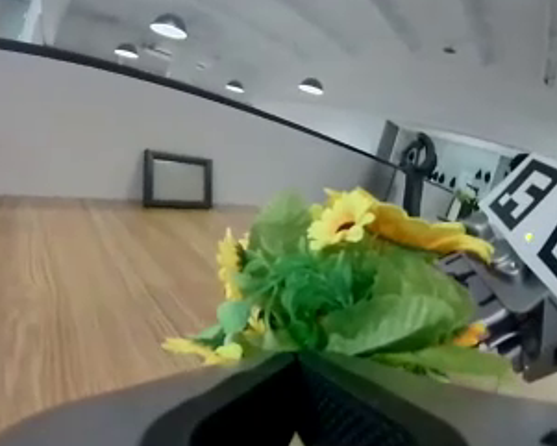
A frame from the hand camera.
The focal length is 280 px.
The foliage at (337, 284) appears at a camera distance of 5 inches.
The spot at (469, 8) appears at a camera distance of 107 inches.
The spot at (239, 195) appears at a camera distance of 28 inches.
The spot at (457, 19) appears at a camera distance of 120 inches.
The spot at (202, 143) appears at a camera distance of 23 inches.
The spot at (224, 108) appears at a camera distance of 23 inches.
